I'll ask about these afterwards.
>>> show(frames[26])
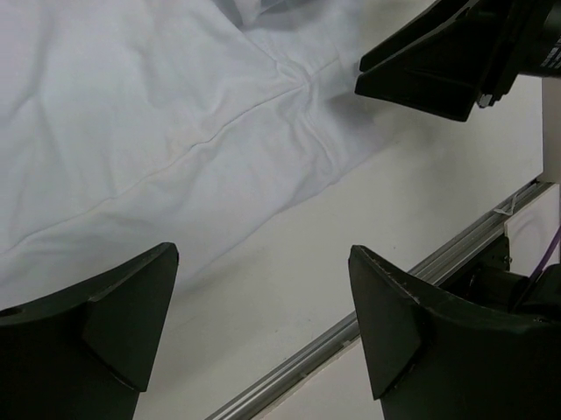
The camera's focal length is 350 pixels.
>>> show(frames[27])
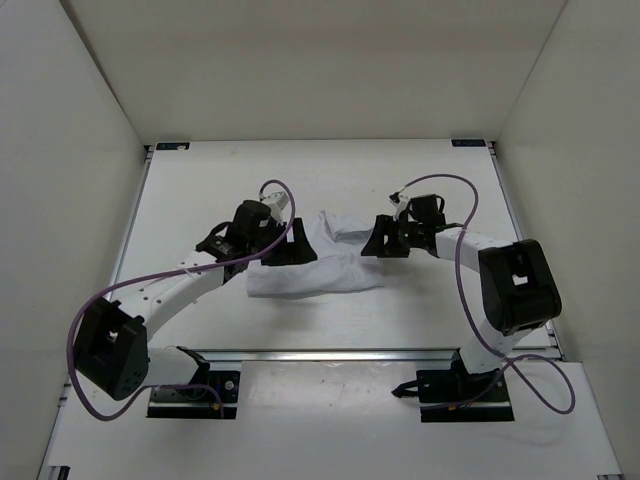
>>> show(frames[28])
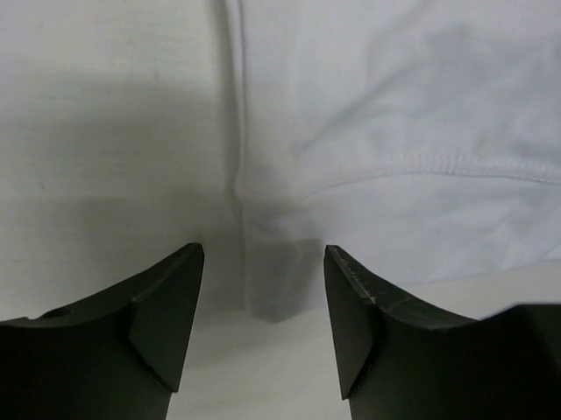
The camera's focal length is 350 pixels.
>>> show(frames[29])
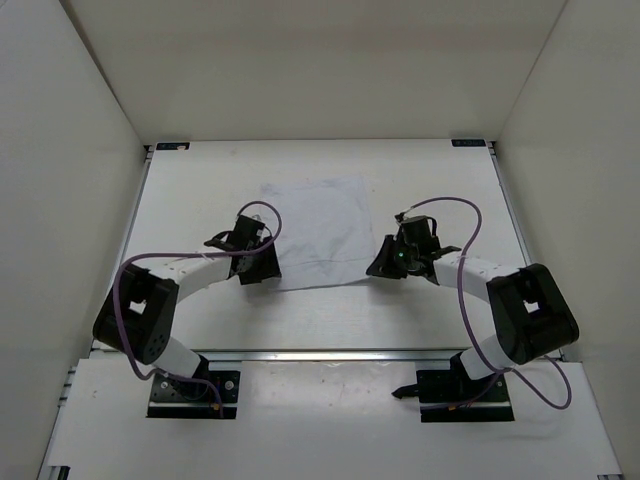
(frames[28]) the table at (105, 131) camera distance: 12.0 cm.
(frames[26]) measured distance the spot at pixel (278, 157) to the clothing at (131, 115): 11.8 cm.
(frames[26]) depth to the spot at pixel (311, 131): 30.4 cm.
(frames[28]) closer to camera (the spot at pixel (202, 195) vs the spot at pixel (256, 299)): The spot at pixel (202, 195).
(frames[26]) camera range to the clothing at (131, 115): 22.5 cm.
